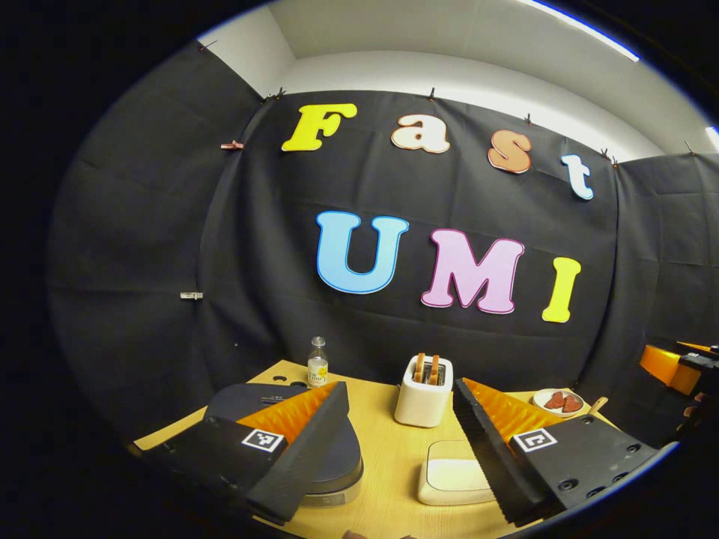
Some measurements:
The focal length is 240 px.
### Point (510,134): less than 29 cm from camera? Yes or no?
No.

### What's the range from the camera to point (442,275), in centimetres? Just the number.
76.7

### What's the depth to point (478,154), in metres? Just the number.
0.738

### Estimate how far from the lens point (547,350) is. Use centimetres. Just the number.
62.8

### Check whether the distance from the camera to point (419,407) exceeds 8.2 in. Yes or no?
Yes.

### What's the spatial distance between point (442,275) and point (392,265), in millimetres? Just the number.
175

